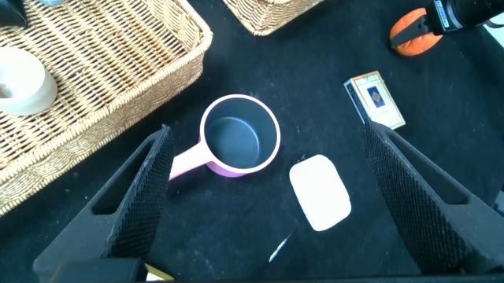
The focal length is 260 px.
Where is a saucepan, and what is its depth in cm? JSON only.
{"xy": [237, 146], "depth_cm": 31.5}
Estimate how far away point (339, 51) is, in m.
0.414
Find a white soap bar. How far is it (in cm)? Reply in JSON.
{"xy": [316, 180], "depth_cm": 31.5}
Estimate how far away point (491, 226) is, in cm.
6.7
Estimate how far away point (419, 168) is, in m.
0.088
